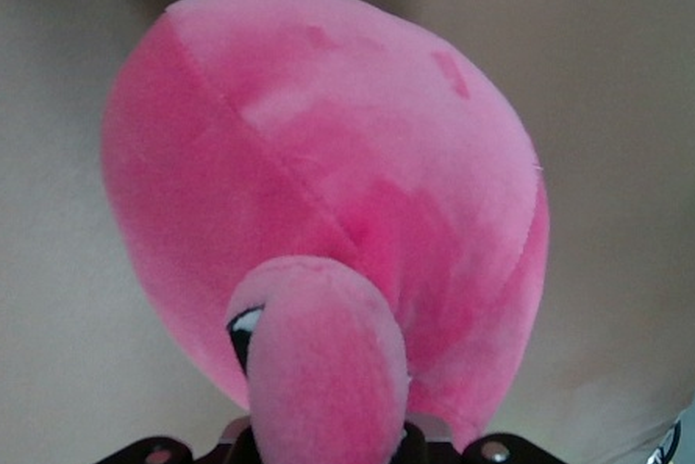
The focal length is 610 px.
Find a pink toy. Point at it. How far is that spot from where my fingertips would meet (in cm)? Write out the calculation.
Where the fingertips would meet: at (344, 385), depth ~ 16.4 cm
Pink toy: at (335, 241), depth ~ 14.2 cm
Forward = object depth - fingertip depth = 14.2 - 16.4 = -2.2 cm
Right of the fingertips ~ -0.1 cm
Down from the fingertips ~ -4.2 cm
Distance = sqrt(forward**2 + right**2 + down**2) = sqrt((-2.2)**2 + (-0.1)**2 + (-4.2)**2) = 4.7 cm
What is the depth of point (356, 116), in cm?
15.6
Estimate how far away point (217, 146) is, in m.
0.156
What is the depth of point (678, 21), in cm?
43.0
